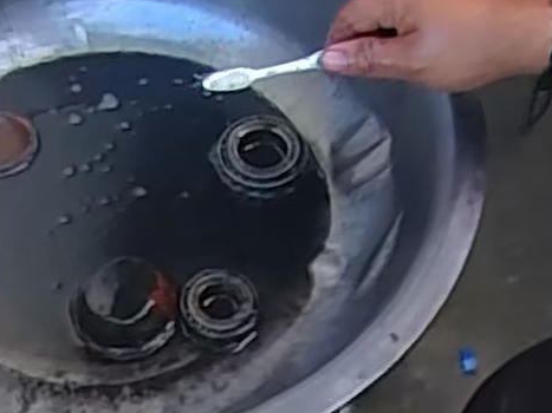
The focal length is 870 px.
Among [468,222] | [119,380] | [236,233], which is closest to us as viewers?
[468,222]

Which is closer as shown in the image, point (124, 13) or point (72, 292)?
point (72, 292)

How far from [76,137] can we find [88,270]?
0.418ft

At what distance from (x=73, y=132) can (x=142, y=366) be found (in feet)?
0.686

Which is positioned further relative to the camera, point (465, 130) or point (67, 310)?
point (67, 310)

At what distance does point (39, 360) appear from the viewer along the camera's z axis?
0.596 m

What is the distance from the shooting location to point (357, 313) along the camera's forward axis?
60.6 centimetres

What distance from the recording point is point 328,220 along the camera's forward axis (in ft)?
2.241

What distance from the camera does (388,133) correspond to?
66.5 cm

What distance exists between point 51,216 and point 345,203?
22.5 cm

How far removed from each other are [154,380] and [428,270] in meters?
0.206

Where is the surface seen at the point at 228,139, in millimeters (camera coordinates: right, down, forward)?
(-38, -53, 695)

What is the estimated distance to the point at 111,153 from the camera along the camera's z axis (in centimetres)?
69.7

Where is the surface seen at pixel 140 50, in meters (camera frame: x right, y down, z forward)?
(-0.119, -0.137, 0.750)

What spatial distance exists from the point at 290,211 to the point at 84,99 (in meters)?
0.198

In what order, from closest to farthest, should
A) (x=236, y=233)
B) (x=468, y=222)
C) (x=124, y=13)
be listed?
(x=468, y=222)
(x=236, y=233)
(x=124, y=13)

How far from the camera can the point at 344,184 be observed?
2.258 ft

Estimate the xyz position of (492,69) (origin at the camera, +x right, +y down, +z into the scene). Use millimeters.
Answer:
(120, -77, 496)

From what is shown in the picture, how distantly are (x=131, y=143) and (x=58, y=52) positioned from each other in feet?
0.379

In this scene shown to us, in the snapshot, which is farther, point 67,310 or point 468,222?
point 67,310

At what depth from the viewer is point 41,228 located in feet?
2.125

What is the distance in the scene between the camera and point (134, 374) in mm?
599

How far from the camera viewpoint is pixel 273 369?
1.977 feet
